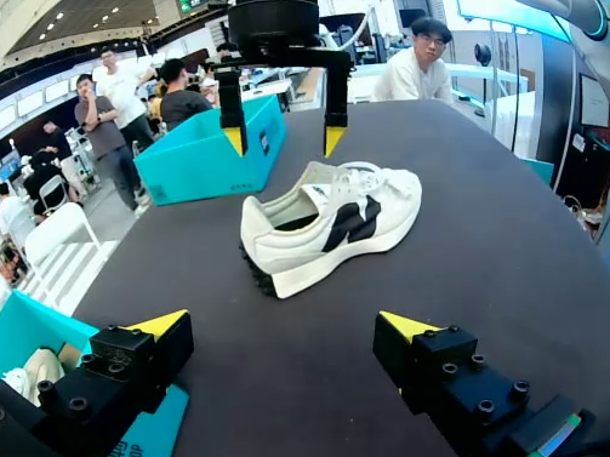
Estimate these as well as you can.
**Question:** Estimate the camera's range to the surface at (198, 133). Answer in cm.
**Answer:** 78 cm

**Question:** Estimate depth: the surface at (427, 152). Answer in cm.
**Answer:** 54 cm

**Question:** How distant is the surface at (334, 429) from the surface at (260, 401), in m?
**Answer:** 0.08 m

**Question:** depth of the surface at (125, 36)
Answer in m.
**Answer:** 4.58 m

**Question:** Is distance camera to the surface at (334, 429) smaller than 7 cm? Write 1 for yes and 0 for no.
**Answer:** 0

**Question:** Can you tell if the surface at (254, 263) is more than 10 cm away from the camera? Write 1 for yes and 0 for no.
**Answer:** 1

